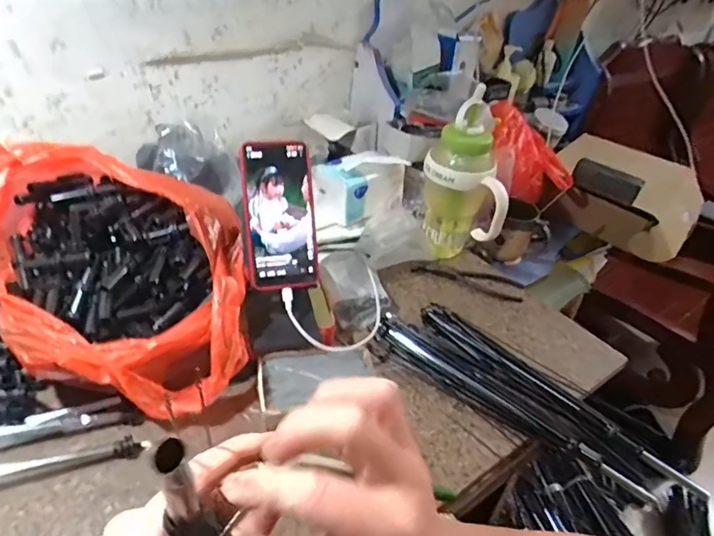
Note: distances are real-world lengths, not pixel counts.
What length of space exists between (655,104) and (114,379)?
1328mm

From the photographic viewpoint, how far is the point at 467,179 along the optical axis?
2.330ft

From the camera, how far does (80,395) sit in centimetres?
55.5

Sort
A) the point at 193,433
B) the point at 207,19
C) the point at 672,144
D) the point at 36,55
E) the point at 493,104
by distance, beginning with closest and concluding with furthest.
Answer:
the point at 193,433 < the point at 36,55 < the point at 207,19 < the point at 493,104 < the point at 672,144

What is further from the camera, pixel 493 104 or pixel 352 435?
pixel 493 104

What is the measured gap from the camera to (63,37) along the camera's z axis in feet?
2.133

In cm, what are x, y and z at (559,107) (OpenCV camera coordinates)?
(48.6, -38.6, 118.2)

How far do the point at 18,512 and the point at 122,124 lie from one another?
545 millimetres

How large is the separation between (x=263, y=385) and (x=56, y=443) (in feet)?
0.694

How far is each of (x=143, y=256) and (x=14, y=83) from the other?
336 mm

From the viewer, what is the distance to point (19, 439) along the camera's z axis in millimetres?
492

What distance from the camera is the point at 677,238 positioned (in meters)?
1.109

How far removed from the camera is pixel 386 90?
0.925 meters

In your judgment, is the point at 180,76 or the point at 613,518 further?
the point at 613,518

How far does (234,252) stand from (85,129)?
0.360 meters

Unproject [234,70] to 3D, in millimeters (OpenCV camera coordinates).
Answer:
(-203, -328, 815)

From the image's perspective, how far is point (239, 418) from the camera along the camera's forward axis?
1.748ft

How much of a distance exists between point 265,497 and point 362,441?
43 mm

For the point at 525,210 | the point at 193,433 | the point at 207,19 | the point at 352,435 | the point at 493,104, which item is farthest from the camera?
the point at 493,104

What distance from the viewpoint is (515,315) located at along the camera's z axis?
73.1cm

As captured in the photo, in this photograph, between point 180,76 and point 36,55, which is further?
point 180,76

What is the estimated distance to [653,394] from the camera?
1473mm

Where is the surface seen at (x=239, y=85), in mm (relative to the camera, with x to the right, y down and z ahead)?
(-200, -309, 837)
